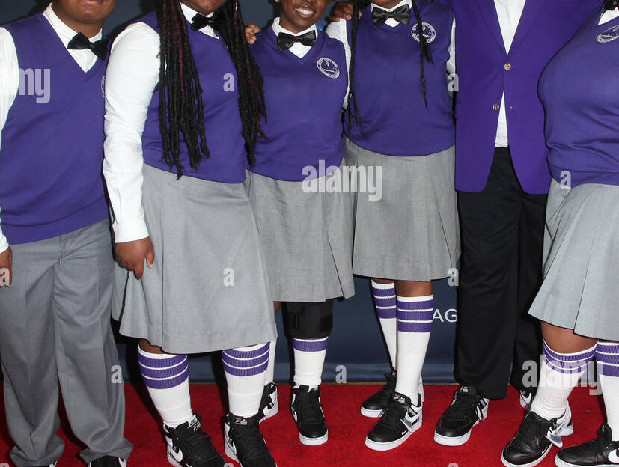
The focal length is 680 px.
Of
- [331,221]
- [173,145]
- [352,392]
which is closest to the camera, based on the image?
[173,145]

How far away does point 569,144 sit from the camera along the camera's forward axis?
2013 mm

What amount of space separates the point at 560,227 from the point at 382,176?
0.63 m

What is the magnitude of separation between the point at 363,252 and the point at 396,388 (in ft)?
1.78

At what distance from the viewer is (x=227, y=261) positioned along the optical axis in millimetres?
2139

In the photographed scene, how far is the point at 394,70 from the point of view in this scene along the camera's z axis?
89.7 inches

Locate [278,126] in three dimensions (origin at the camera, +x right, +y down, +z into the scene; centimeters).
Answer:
(-10, -36, 227)

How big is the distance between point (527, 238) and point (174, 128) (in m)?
1.37

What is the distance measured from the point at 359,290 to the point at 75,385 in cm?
138

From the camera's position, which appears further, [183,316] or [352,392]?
[352,392]

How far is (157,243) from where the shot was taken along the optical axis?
6.79 feet

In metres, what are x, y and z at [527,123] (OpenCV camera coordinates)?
(0.74, -0.37, 2.27)

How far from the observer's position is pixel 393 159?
2.35m

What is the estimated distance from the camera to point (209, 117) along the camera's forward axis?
2.06 metres

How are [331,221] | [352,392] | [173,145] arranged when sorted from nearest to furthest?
[173,145], [331,221], [352,392]

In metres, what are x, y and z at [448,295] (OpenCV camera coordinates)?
(0.65, 0.29, 3.14)

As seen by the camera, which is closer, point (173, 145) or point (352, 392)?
point (173, 145)

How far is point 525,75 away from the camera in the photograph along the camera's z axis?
225 centimetres

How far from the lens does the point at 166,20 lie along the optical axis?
6.60ft

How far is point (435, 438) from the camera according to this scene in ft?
8.16

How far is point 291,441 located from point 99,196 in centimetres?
114

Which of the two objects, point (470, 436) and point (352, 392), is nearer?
point (470, 436)

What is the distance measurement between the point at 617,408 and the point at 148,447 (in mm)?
1636
